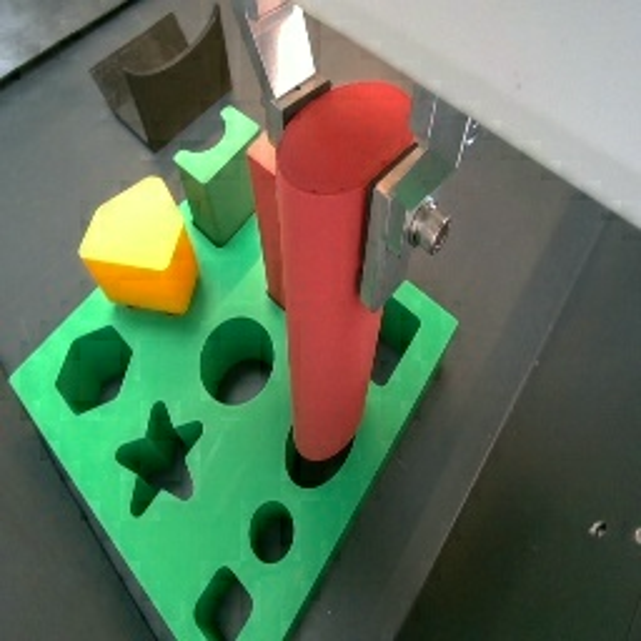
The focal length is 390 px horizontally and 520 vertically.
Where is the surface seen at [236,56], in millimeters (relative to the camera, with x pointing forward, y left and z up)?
(512, 101, 264)

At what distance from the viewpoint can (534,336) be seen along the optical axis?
336 millimetres

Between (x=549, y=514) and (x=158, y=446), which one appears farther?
(x=158, y=446)

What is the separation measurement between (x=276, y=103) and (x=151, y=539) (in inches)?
7.88

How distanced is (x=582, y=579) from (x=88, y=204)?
0.464 meters

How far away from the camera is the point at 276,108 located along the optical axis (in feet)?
0.430

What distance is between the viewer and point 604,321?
270 mm

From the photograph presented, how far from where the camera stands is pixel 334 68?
1.625ft

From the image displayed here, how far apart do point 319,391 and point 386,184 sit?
90 mm

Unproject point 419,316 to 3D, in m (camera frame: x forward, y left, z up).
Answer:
(0.288, -0.078, 0.004)

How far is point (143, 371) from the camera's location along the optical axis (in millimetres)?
275

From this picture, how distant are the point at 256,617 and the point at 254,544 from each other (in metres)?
0.033

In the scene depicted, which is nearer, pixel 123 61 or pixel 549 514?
pixel 549 514

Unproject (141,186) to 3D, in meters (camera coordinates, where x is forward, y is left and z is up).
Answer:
(0.277, 0.122, 0.073)

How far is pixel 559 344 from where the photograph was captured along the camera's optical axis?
1.016 ft

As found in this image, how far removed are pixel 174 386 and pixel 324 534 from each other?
0.126m

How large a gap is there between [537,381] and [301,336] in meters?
0.229

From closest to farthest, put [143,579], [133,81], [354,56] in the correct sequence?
[143,579], [133,81], [354,56]

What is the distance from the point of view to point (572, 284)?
0.357m

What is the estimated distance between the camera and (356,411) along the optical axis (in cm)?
21.1

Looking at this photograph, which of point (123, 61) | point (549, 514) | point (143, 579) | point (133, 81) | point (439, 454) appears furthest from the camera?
point (123, 61)

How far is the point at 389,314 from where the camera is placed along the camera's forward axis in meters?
0.310

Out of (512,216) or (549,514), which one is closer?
(549,514)
